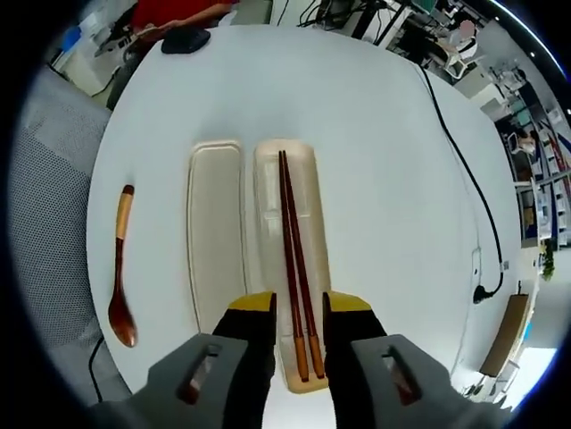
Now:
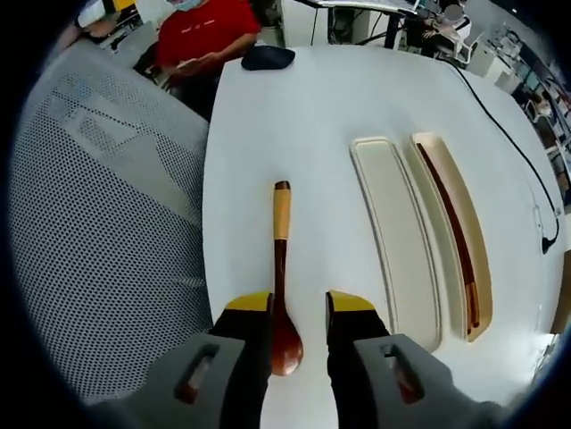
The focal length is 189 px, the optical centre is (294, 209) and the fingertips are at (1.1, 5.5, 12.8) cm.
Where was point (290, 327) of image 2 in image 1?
[125, 310]
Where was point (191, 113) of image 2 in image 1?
[99, 100]
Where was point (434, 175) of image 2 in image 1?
[285, 191]
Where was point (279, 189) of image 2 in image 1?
[124, 193]
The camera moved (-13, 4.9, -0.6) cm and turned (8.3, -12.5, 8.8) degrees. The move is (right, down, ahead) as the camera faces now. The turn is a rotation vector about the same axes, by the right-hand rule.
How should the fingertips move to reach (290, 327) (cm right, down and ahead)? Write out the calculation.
Same point in image 1: (125, 310)
Lens distortion: too large to triangulate
Estimated depth ≈ 13.5 cm
Right of the camera ≈ -0.3 cm
Down from the camera ≈ 9.8 cm
Offset = (right, down, depth) - fingertips = (-0.3, 9.8, 13.5) - (1.1, 5.5, 12.8) = (-1.4, 4.3, 0.7) cm
Is that point where the fingertips would close? no
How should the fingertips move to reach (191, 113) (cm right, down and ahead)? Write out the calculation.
Same point in image 1: (99, 100)
Lens distortion: too large to triangulate
Estimated depth ≈ 20.5 cm
Right of the camera ≈ -14.0 cm
Down from the camera ≈ -13.1 cm
Offset = (right, down, depth) - fingertips = (-14.0, -13.1, 20.5) - (1.1, 5.5, 12.8) = (-15.1, -18.6, 7.7) cm
Is that point where the fingertips would close? no
